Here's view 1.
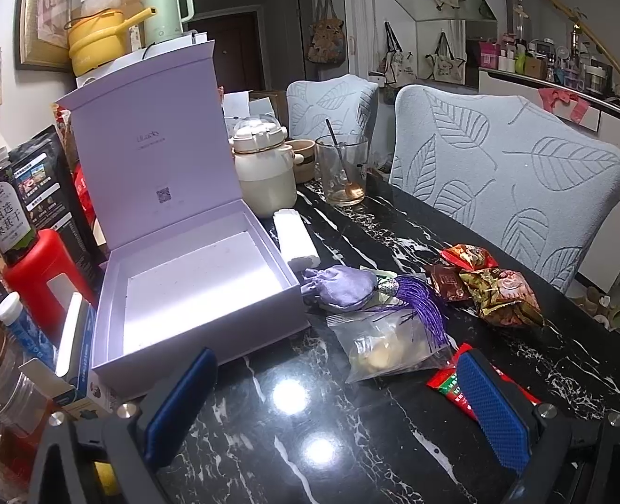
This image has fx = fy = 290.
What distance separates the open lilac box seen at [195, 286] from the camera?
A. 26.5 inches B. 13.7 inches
B
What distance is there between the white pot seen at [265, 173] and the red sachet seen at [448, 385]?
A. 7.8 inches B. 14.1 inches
B
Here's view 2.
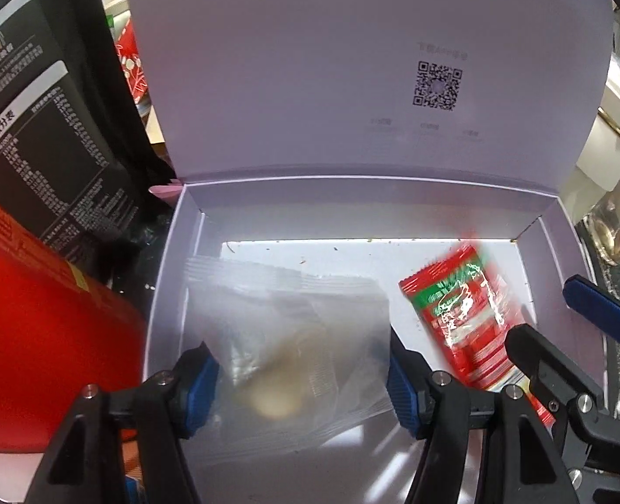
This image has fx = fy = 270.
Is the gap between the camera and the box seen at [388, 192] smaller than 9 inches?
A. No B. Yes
B
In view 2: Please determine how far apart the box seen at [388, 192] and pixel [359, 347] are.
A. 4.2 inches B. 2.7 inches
B
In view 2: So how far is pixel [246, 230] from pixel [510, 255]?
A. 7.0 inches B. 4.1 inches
A
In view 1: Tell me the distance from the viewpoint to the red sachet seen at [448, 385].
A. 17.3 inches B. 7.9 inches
B
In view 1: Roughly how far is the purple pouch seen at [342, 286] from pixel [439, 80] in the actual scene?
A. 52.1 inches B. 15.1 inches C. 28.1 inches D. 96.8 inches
D
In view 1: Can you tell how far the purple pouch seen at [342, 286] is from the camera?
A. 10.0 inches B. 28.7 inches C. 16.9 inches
A
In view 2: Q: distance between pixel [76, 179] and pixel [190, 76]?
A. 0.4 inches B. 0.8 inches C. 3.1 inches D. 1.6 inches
C
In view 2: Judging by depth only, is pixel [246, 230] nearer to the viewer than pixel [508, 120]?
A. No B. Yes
A
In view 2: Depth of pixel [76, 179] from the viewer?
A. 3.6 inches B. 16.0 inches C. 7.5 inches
A
